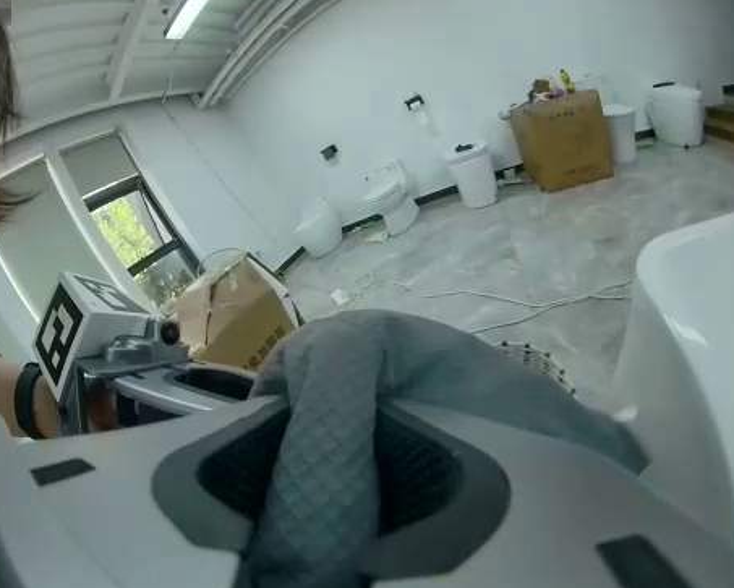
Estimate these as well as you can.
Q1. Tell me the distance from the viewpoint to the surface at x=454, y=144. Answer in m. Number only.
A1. 2.19

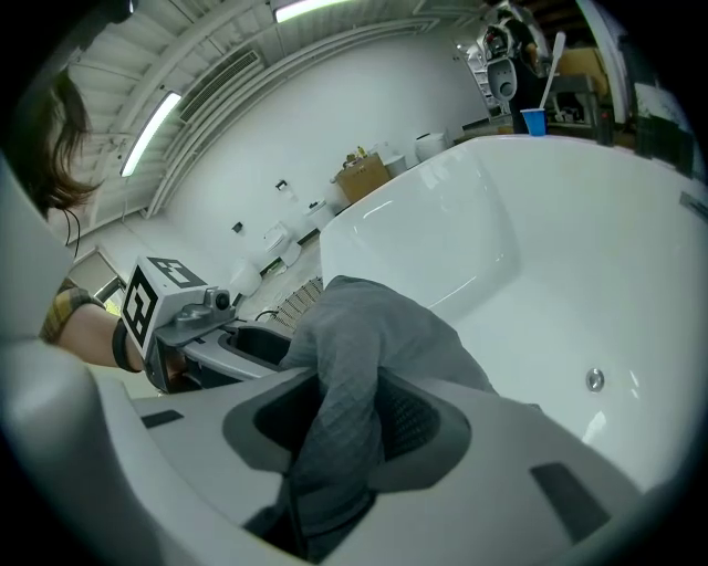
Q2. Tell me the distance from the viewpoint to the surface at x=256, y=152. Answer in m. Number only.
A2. 2.03

